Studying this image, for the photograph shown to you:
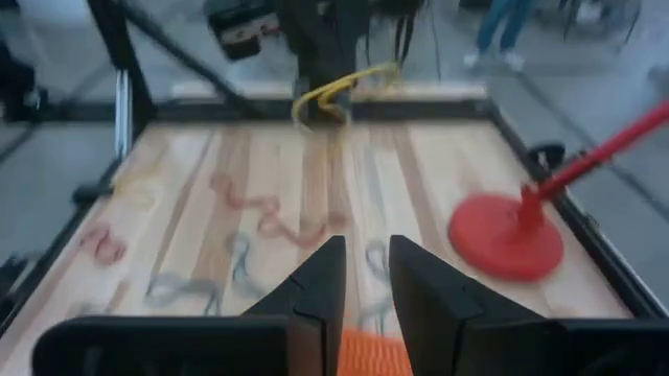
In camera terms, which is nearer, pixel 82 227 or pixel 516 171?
pixel 82 227

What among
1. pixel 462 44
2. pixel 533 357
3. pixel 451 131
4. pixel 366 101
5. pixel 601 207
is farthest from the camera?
pixel 462 44

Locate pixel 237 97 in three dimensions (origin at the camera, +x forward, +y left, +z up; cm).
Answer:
(67.4, 19.6, 18.5)

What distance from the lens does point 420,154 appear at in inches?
25.00

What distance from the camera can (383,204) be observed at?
0.535m

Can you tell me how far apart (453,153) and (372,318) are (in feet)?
1.226

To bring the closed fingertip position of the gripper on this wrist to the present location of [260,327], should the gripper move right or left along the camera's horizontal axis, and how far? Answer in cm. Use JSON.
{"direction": "left", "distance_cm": 1.8}

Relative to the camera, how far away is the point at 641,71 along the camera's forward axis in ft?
9.848

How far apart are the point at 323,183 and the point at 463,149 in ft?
0.932

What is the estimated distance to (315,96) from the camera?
0.690 m

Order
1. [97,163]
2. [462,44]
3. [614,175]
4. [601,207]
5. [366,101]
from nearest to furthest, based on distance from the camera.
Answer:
[97,163] → [366,101] → [601,207] → [614,175] → [462,44]

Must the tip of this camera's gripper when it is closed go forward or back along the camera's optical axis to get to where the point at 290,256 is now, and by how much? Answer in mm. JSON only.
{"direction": "forward", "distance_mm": 348}

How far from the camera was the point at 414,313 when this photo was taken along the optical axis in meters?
0.083

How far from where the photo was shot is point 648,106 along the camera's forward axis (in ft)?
8.318

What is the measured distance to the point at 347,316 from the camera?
0.395 meters

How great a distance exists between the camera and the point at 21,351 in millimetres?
358

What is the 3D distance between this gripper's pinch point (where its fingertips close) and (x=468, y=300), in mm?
46

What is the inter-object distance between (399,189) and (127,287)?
409 mm

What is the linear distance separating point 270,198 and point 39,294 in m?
0.307

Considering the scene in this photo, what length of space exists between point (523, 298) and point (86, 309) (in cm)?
52.3

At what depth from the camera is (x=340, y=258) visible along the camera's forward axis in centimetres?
8.9

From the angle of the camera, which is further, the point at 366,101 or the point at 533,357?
the point at 366,101

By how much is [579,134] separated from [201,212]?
2.545m

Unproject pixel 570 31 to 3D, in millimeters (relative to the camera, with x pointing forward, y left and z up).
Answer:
(3696, -2562, 1747)

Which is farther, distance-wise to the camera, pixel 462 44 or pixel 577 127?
pixel 462 44

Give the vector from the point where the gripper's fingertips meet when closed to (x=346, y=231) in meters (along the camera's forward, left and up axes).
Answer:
(0.382, -0.004, -0.039)

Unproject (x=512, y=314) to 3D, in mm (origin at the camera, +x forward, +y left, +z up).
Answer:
(60, -31, -22)
